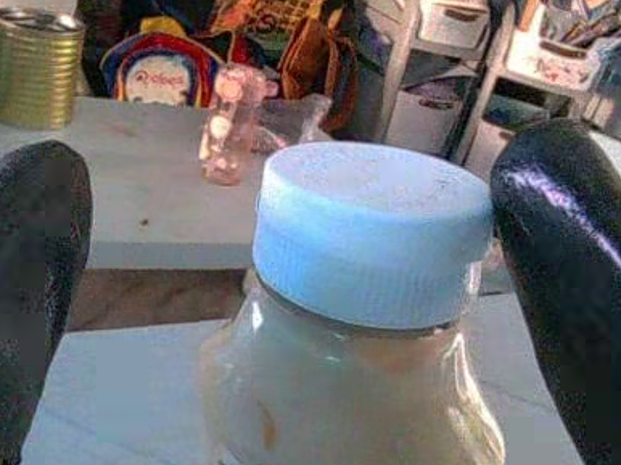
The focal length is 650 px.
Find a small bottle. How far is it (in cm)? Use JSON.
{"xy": [356, 385], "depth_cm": 8.8}
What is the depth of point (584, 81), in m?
1.477
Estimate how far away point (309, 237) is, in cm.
8.4
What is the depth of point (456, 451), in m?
0.094
